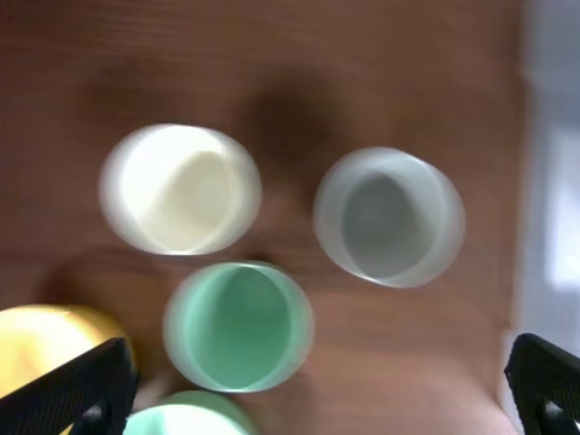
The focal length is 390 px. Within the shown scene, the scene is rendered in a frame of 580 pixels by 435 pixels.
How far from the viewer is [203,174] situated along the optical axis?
1.040 ft

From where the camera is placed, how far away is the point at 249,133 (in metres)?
0.32

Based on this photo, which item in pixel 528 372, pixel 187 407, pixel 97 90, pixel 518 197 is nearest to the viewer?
pixel 528 372

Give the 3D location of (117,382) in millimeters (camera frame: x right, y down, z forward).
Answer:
(-39, 37, 92)

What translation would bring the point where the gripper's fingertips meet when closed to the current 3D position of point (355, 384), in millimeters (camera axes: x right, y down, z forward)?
(46, 103, 220)

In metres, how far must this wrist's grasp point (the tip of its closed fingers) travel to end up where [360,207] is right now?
0.22

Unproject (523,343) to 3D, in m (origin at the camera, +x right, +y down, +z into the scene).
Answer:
(0.054, 0.029, 0.085)

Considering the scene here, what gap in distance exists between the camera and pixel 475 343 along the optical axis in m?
0.31

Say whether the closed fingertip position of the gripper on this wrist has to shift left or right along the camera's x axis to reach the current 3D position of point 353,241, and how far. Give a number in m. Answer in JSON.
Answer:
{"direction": "right", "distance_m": 0.043}

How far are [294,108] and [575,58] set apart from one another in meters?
0.23

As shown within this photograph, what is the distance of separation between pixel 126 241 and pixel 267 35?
0.652 ft

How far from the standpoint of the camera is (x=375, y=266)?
9.96 inches

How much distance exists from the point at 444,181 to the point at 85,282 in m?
0.30

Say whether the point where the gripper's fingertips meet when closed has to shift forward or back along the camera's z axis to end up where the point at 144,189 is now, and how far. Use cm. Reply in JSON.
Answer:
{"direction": "forward", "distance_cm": 16.6}

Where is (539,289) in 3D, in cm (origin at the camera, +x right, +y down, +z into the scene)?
(20.2, 5.8, 29.9)

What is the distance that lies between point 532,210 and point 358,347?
179 millimetres

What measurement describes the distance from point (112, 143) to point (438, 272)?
28.0 cm

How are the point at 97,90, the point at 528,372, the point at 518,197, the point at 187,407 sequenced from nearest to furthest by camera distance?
1. the point at 528,372
2. the point at 187,407
3. the point at 518,197
4. the point at 97,90

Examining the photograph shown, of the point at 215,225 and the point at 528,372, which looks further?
the point at 215,225

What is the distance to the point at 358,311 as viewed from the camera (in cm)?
31.3

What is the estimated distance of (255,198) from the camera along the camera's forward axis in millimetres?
317

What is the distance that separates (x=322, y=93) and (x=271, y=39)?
0.193 ft

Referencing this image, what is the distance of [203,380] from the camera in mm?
238

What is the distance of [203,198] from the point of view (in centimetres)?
31.9

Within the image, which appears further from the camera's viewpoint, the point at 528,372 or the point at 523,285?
the point at 523,285

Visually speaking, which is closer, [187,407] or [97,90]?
[187,407]

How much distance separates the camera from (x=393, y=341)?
31.2cm
